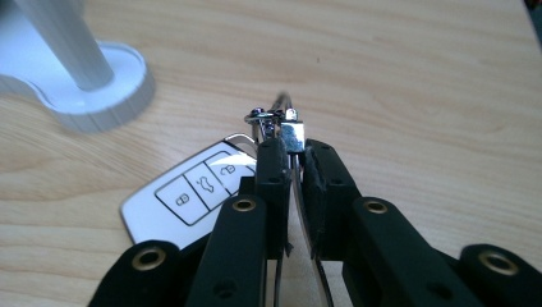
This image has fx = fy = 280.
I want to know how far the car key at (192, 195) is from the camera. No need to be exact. 5 inches
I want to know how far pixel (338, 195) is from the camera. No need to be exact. 3 inches
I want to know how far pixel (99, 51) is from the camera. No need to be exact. 6 inches
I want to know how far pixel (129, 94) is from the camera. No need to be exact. 6 inches
